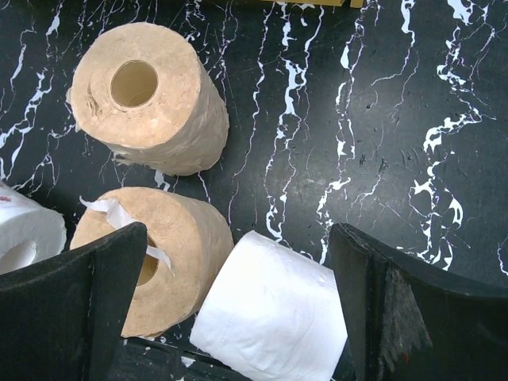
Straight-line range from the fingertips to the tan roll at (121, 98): 179 millimetres.
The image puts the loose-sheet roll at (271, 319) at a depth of 216 millimetres.
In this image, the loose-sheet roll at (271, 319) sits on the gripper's right.
